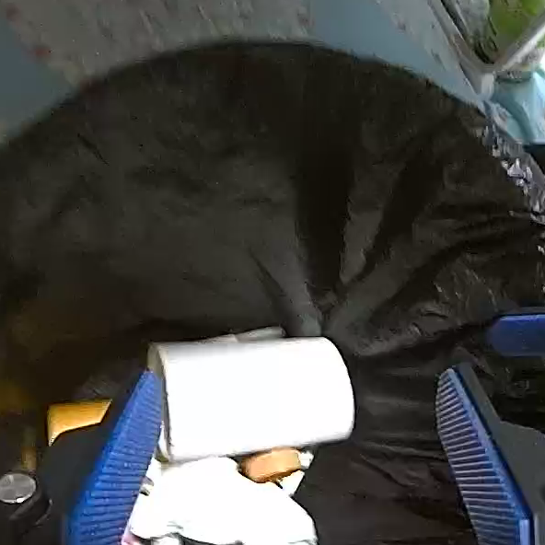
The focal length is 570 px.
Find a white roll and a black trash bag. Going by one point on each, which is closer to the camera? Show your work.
White roll: at (232, 398), depth ~ 25.6 cm
Black trash bag: at (237, 186), depth ~ 21.6 cm
Depths: 21.6 < 25.6
Closer: black trash bag
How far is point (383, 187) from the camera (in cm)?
23.4
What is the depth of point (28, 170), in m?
0.142
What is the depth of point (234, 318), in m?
0.281
